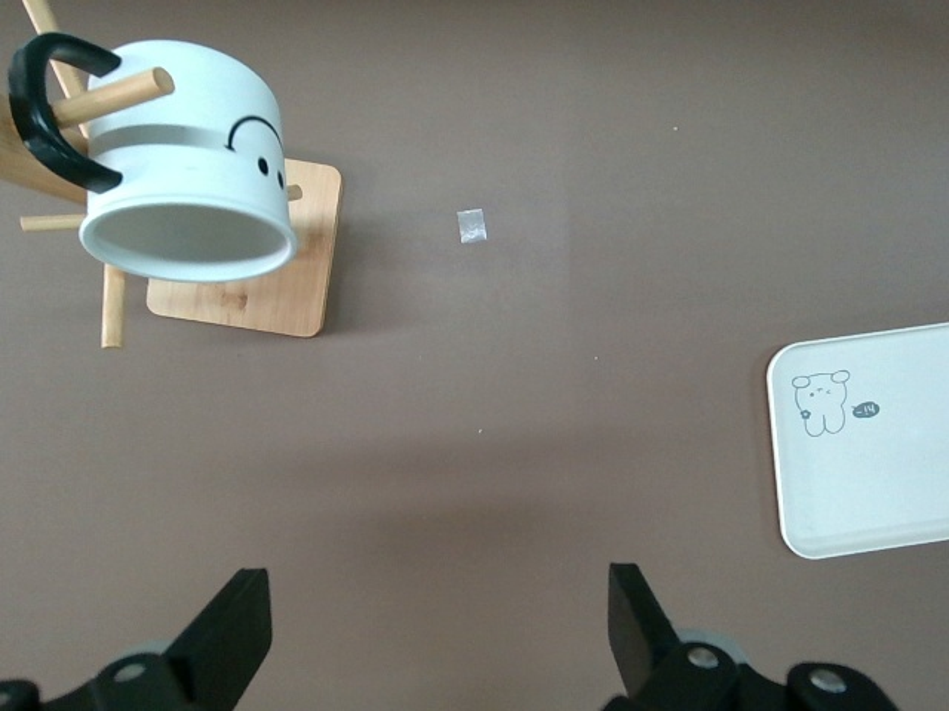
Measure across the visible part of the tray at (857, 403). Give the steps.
True span: about 21.8 cm
Opposite edges: (856, 336), (875, 549)
Span in the image = sqrt((875 - 856)^2 + (549 - 336)^2) = 214 px
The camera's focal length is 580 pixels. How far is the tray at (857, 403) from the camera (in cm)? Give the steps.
Depth = focal length * true span / span in the image = 580 * 21.8 / 214 = 59.1 cm
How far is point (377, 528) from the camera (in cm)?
56.1
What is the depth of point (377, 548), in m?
0.562
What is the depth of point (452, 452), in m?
0.559
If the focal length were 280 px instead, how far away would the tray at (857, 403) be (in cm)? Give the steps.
Depth = focal length * true span / span in the image = 280 * 21.8 / 214 = 28.5 cm
